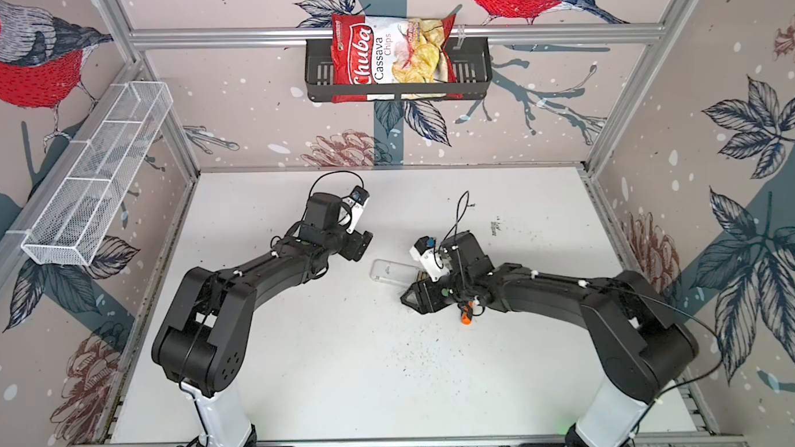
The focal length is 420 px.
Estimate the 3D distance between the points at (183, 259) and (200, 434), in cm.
52.1
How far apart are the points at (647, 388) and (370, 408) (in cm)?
50.6
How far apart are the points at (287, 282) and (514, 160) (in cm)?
87.4
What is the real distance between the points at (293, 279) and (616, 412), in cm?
48.9
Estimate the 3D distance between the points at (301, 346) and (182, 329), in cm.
43.5
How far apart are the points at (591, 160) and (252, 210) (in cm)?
99.7
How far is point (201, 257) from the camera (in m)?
1.057
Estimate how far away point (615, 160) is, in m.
1.185
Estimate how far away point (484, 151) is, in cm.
125.4
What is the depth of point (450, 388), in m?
0.841
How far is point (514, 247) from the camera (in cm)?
105.9
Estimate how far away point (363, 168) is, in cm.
128.0
